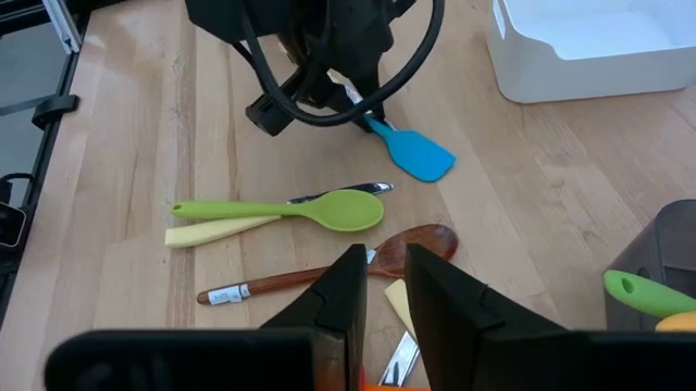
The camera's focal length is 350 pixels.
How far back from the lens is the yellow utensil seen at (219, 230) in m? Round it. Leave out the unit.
0.33
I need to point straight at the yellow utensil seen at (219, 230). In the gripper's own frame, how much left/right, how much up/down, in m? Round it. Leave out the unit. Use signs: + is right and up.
[-0.13, -0.09]
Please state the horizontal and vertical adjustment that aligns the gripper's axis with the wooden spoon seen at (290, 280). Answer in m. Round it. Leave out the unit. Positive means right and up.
[-0.06, -0.12]
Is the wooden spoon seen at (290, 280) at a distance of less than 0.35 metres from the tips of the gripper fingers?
Yes
